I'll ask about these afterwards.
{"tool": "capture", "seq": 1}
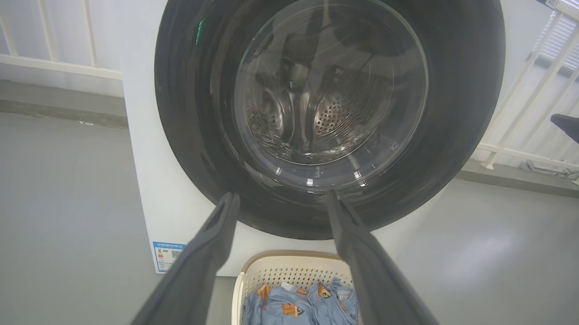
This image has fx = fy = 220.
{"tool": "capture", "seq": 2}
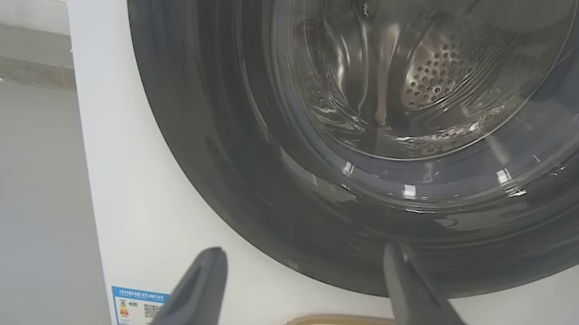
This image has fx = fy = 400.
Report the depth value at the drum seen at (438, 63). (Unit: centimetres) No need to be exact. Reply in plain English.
Estimated at 35 cm.
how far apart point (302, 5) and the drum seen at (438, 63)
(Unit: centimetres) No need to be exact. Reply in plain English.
I'd say 13 cm.
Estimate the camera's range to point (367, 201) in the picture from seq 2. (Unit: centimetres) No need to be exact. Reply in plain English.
It's 37 cm away.
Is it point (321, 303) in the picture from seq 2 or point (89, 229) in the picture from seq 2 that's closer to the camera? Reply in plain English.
Closer: point (321, 303) in the picture from seq 2
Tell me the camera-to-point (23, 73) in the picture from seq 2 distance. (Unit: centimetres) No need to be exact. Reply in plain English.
About 106 cm.
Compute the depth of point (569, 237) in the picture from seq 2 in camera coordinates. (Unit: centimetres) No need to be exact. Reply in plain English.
Depth: 35 cm.
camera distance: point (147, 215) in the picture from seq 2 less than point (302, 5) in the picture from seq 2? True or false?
false
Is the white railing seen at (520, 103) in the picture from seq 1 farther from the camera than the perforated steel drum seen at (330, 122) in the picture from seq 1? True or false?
true
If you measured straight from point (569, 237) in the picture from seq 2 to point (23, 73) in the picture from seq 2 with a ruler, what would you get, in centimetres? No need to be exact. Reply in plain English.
Roughly 121 cm in a straight line.
